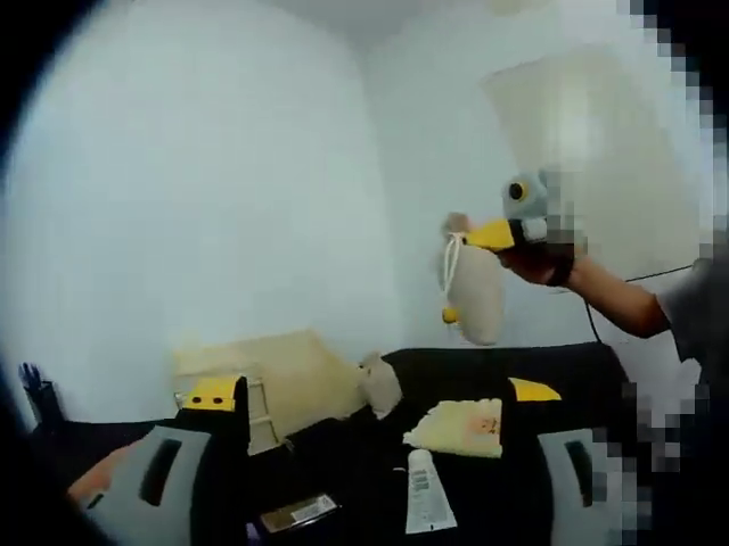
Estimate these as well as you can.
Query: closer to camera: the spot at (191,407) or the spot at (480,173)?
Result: The spot at (191,407)
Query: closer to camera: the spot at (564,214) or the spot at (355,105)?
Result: The spot at (564,214)
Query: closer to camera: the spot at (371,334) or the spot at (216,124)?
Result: The spot at (216,124)
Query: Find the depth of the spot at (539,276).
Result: Around 254 millimeters
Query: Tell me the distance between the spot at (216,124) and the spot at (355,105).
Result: Around 635 millimeters
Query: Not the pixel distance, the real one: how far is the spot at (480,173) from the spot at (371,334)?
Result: Around 614 millimeters
